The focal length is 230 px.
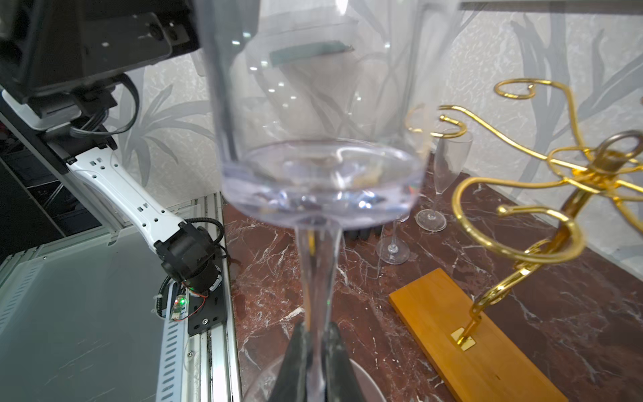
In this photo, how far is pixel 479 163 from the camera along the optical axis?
666mm

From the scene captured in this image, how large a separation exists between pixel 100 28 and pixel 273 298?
0.441 m

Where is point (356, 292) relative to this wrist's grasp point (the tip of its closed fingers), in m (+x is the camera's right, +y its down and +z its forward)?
(0.084, 0.117, 0.355)

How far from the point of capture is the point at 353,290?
17.80 inches

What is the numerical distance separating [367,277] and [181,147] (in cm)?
58.9

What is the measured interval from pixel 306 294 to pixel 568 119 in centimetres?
67.2

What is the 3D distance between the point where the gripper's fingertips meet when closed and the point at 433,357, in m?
0.353

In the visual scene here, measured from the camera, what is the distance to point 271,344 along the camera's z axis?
0.401 m

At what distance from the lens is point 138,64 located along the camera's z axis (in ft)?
0.399

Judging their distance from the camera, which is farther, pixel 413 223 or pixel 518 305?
pixel 413 223

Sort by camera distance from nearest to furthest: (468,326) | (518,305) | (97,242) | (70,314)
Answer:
(468,326), (518,305), (70,314), (97,242)

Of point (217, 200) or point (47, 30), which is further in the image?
point (217, 200)

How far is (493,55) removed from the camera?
21.62 inches

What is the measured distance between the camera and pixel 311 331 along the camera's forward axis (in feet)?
0.278

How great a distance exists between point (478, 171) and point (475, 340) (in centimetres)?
49.5

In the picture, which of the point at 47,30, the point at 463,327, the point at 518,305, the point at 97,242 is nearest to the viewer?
the point at 47,30

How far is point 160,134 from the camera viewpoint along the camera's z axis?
0.600 metres

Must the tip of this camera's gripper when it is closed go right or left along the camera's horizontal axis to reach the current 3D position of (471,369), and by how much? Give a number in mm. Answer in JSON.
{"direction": "right", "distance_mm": 230}

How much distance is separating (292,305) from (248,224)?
0.260 metres

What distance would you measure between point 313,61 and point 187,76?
57.0 centimetres

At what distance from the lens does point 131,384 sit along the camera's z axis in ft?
1.244

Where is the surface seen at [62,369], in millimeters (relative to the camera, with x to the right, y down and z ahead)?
(-459, 283, 409)

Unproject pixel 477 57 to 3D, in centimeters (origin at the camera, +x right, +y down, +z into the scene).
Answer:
(42.3, -35.1, 58.3)

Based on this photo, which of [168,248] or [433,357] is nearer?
[433,357]

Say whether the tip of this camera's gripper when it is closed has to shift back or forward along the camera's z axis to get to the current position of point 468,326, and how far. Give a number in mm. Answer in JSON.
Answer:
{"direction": "forward", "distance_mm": 236}

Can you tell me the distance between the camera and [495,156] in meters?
0.619

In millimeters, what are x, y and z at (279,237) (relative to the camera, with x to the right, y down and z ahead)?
(-88, 83, 576)
